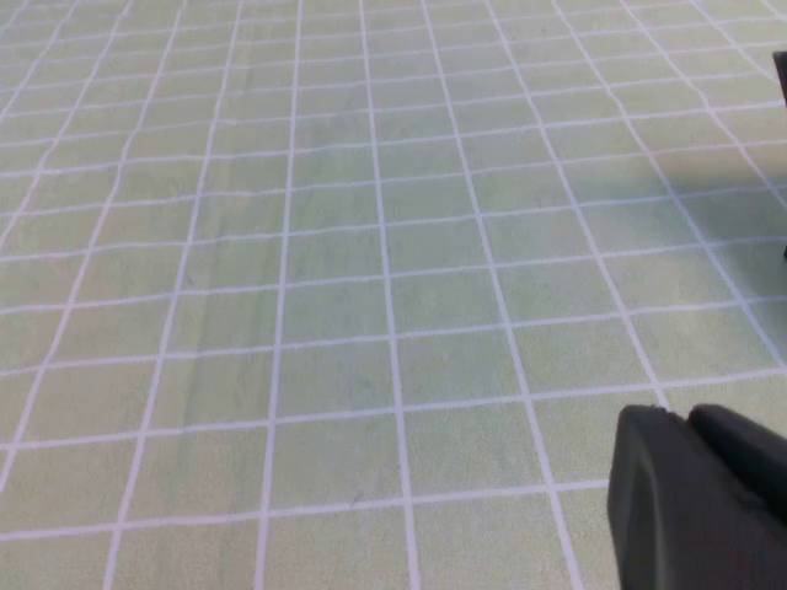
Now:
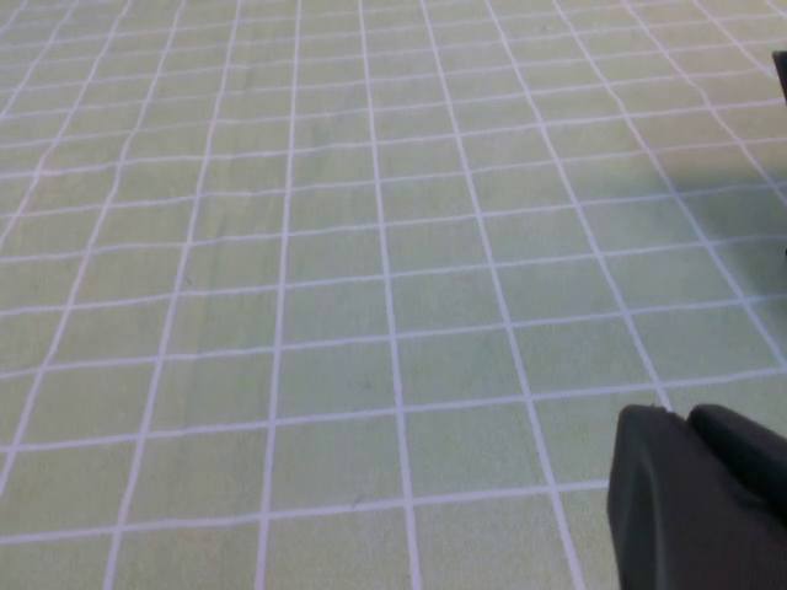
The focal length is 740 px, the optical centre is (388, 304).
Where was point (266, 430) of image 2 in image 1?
[265, 429]
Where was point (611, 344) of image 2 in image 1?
[610, 345]
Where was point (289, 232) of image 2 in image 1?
[289, 232]
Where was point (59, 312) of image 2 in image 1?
[60, 311]
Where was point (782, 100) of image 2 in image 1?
[782, 102]
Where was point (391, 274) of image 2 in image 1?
[391, 274]
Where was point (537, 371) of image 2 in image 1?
[536, 371]
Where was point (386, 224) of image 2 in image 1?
[386, 224]
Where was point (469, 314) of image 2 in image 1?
[468, 314]
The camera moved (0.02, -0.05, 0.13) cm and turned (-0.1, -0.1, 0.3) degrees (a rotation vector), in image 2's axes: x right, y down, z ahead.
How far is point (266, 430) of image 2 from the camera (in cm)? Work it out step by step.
Match in image 1: (265, 429)
Lens distortion: small
Without the rotation = (265, 429) rotated by (0.1, 0.1, -0.3) degrees = (267, 428)
Parallax in y = 428 - 430 = -2 px, too small to triangulate
Depth ~ 28.1 cm
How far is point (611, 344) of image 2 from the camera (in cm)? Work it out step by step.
Match in image 1: (610, 345)
Lens distortion: small
Without the rotation = (610, 345) rotated by (0.1, 0.1, -0.3) degrees = (612, 343)
Parallax in x = 612 - 611 = 1 px, too small to triangulate
Depth ~ 30.1 cm
